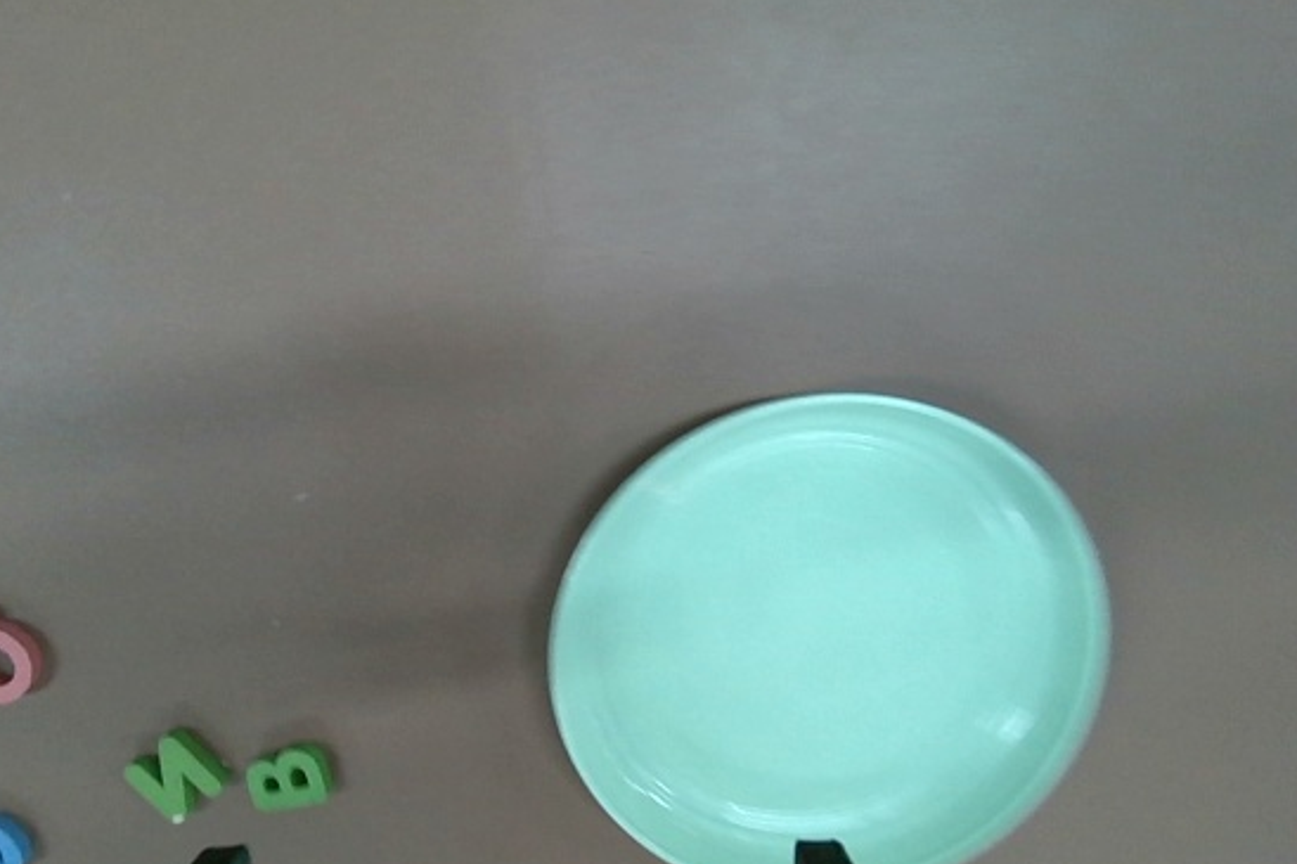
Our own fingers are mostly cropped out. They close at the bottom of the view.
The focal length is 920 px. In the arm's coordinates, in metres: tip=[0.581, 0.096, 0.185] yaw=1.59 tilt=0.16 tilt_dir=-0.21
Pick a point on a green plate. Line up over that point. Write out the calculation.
Green plate: pixel (834, 626)
Where the gripper would land: (566, 568)
Gap right in the picture ≈ 0.100 m
Gap up in the picture ≈ -0.032 m
Picture right, in the arm's axes = (cos(yaw), sin(yaw)) = (cos(1.59), sin(1.59)) = (-0.019, 1.000)
Picture up, in the arm's axes = (-sin(yaw), cos(yaw)) = (-1.000, -0.019)
Move = gap right * picture right + gap up * picture up = 0.100 * (-0.019, 1.000) + (-0.032) * (-1.000, -0.019) = (0.030, 0.101) m
Target = tip + move = (0.581, 0.096) + (0.030, 0.101) = (0.611, 0.197) m
Distance to move = sqrt(0.030^2 + 0.101^2) = 0.105 m
Lined up before the move (within 0.02 m)? 0.105 >= 0.02, so no
